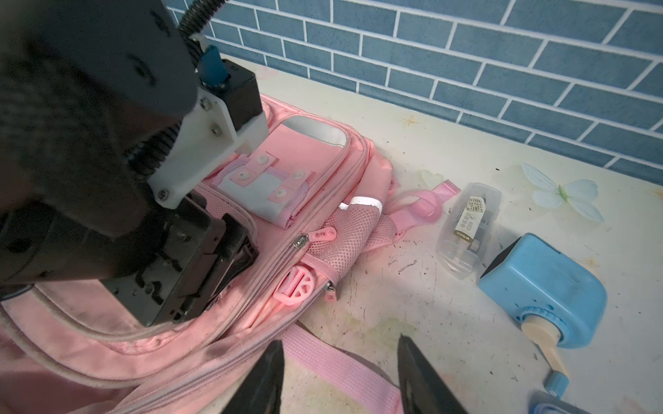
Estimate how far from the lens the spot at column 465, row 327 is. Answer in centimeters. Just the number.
24.0
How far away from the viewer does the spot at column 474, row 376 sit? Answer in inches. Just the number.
8.6
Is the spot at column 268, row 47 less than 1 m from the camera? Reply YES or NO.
YES
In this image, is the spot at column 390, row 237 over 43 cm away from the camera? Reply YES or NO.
NO
